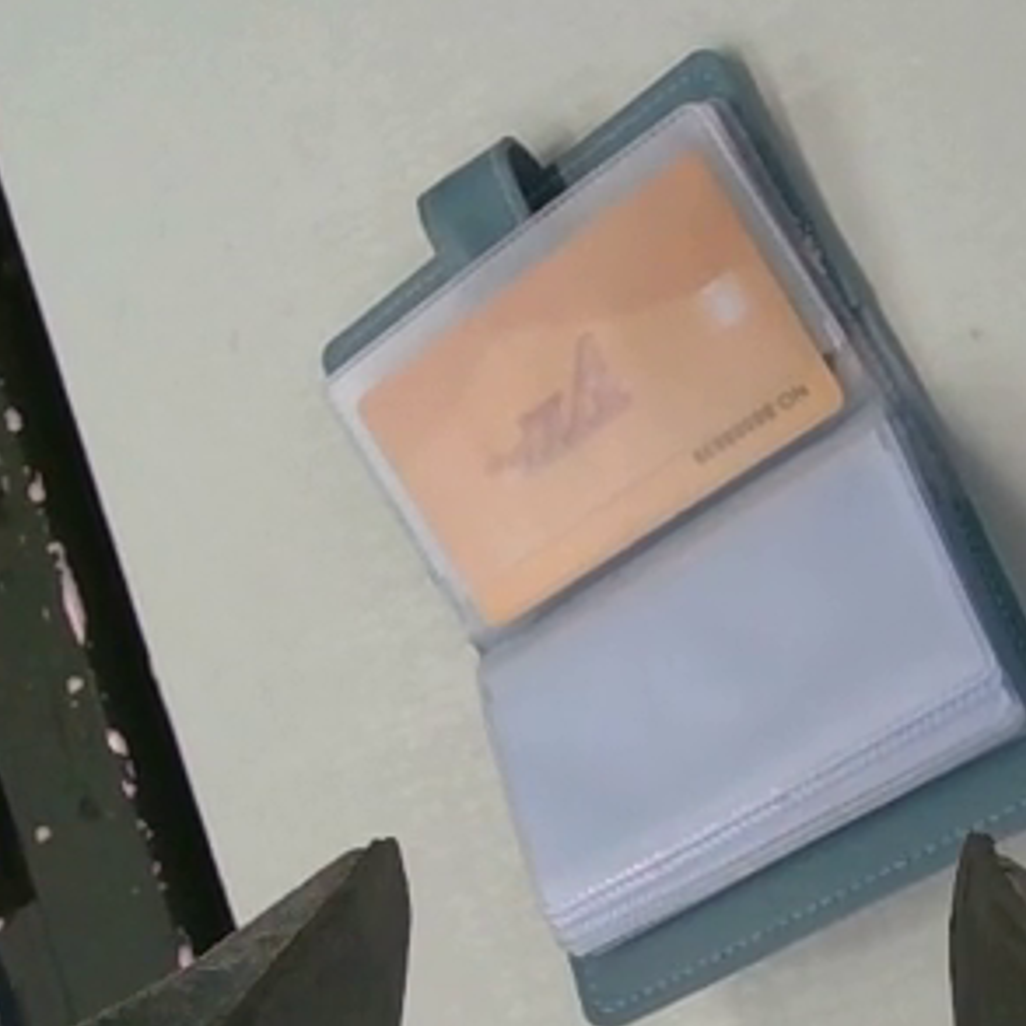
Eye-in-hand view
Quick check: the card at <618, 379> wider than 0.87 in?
yep
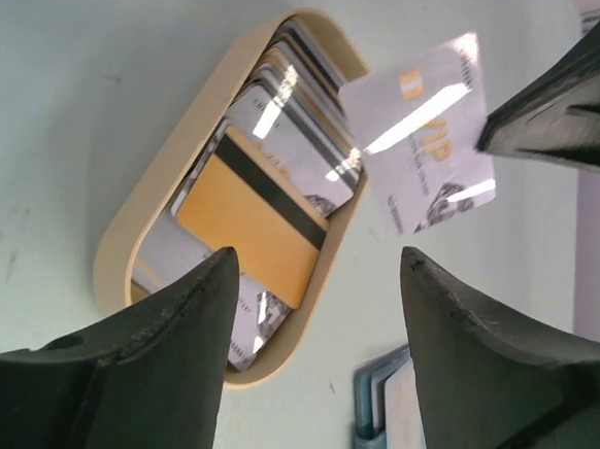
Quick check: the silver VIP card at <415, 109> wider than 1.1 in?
yep
